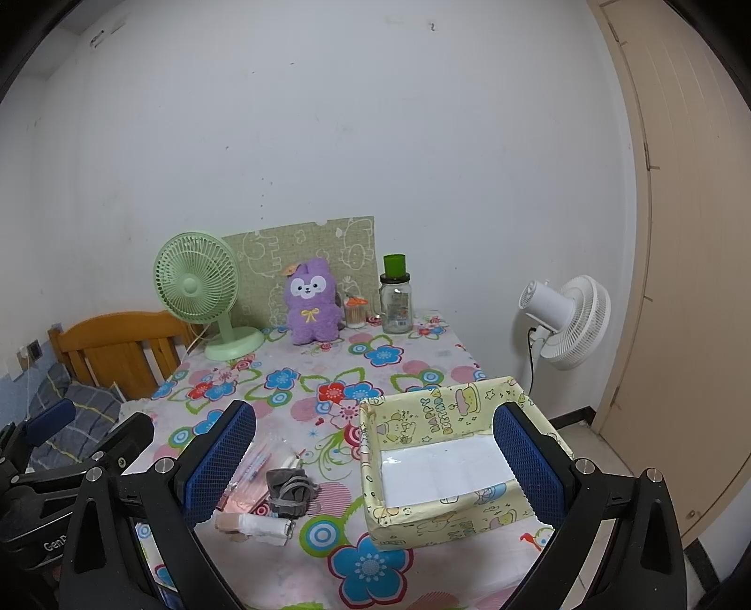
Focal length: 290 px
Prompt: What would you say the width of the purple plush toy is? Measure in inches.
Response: 4.9in

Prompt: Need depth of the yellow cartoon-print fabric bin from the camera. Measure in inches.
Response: 13.1in

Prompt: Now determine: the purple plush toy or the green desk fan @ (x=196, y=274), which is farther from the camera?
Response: the purple plush toy

